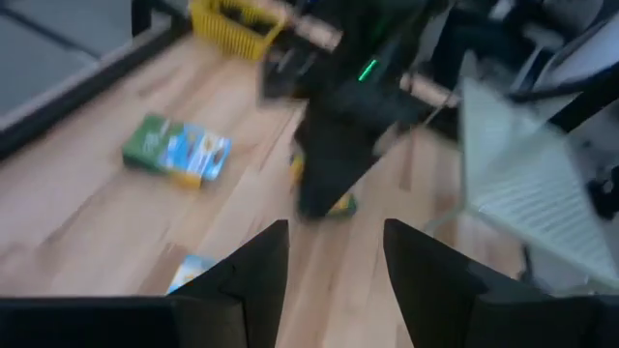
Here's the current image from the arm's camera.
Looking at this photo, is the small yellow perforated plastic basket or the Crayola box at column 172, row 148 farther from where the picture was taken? small yellow perforated plastic basket
